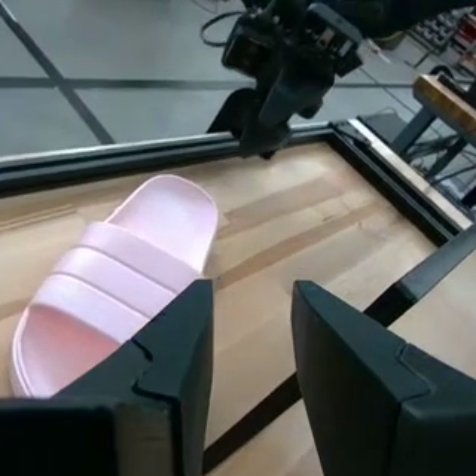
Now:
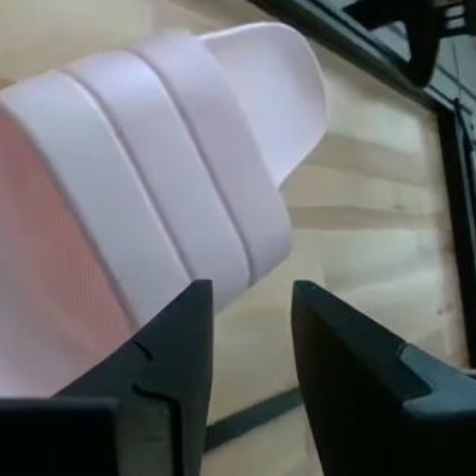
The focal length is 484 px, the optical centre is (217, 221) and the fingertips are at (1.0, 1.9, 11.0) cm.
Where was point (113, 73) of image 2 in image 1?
[73, 260]
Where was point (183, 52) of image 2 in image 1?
[101, 232]
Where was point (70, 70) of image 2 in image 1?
[55, 271]
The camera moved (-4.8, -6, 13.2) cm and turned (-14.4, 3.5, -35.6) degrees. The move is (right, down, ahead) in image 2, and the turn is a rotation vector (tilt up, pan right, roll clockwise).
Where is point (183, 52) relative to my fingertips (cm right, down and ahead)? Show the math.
Match in image 1: (101, 232)
Lens distortion: small
Corrected for the turn = (101, 232) rotated by (14.4, -3.5, 35.6) degrees = (120, 31)
Disparity in x = 120 - 183 = -63 px
Pixels from centre = 120 - 217 = -97 px
Depth = (focal length * move right - pixels from centre * move ahead) / disparity = (484 * (-4.8) - (-97) * 13.2) / (-63) = (-2323.2 - (-1280.4)) / (-63) = -1042.8 / (-63) = 16.6 cm
Right of the camera = (x - centre x) * depth / focal length = (183 - 217) * 16.6 / 484 = -1.2 cm
Down from the camera = (y - centre y) * depth / focal length = (52 - 221) * 16.6 / 484 = -5.8 cm
From the fingertips = (right, down, depth) - fingertips = (-1.2, -5.8, 16.6) - (1.0, 1.9, 11.0) = (-2.2, -7.7, 5.6) cm
Between the fingers? no
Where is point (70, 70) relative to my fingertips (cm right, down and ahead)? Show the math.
Match in image 1: (55, 271)
Lens distortion: small
Corrected for the turn = (55, 271) rotated by (14.4, -3.5, 35.6) degrees = (57, 37)
Disparity in y = 37 - 70 = -33 px
Pixels from centre = 37 - 221 = -184 px
Depth = (focal length * move down - pixels from centre * move ahead) / disparity = (484 * (-6) - (-184) * 13.2) / (-33) = (-2904 - (-2428.8)) / (-33) = -475.2 / (-33) = 14.4 cm
Right of the camera = (x - centre x) * depth / focal length = (70 - 217) * 14.4 / 484 = -4.4 cm
Down from the camera = (y - centre y) * depth / focal length = (70 - 221) * 14.4 / 484 = -4.5 cm
From the fingertips = (right, down, depth) - fingertips = (-4.4, -4.5, 14.4) - (1.0, 1.9, 11.0) = (-5.4, -6.4, 3.4) cm
Between the fingers? no
